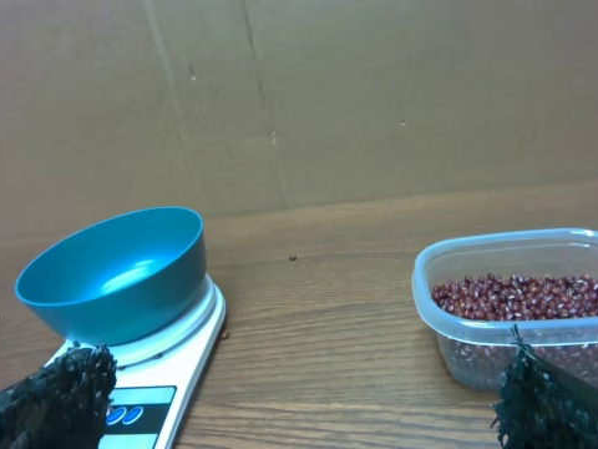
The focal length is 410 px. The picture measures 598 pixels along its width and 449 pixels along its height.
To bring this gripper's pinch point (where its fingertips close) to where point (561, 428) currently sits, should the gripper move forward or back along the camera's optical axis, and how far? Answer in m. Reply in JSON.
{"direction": "back", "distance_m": 0.019}

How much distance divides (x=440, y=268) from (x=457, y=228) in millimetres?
183

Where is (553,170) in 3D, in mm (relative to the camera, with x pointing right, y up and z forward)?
(359, 76, 554)

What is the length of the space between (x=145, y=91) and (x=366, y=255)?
413 mm

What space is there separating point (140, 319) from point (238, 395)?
101 mm

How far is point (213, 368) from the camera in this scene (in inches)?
14.21

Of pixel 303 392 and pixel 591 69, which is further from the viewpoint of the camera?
pixel 591 69

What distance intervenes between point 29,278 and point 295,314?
247 millimetres

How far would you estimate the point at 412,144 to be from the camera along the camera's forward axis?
1.884 feet

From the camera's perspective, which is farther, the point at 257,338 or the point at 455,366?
the point at 257,338

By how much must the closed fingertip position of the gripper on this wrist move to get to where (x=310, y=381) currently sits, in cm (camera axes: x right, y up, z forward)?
(0.7, -9.2, 23.2)

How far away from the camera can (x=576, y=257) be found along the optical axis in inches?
12.42

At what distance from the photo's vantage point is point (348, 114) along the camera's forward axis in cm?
57.3

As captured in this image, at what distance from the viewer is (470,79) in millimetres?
524

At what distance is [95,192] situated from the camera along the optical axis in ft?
2.319

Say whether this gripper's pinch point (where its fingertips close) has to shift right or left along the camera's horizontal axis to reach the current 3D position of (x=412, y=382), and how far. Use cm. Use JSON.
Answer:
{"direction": "right", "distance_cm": 8.4}

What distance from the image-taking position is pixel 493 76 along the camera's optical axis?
0.517 m

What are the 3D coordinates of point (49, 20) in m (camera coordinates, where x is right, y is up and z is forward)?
(-0.363, 0.296, 0.593)

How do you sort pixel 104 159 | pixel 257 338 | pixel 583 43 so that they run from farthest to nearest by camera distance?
1. pixel 104 159
2. pixel 583 43
3. pixel 257 338

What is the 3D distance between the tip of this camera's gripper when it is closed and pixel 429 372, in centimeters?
25.0

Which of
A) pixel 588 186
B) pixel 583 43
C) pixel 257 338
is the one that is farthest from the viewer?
pixel 588 186

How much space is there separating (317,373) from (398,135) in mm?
369

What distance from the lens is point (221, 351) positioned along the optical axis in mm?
381

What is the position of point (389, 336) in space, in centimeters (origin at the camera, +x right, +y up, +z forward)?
(8.0, -9.8, 35.4)

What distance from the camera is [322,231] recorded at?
21.96 inches

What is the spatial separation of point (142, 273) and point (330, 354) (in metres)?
0.231

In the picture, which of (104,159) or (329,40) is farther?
(104,159)
